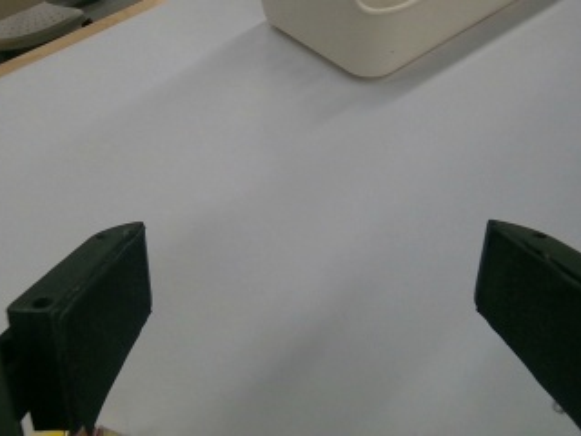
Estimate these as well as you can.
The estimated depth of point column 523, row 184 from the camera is 7.8 in.
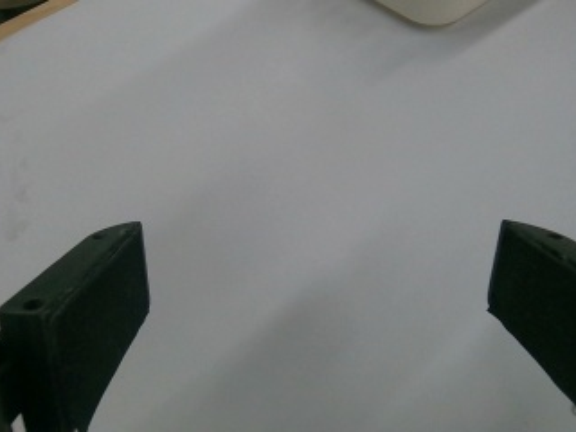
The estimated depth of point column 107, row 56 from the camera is 10.1 in.
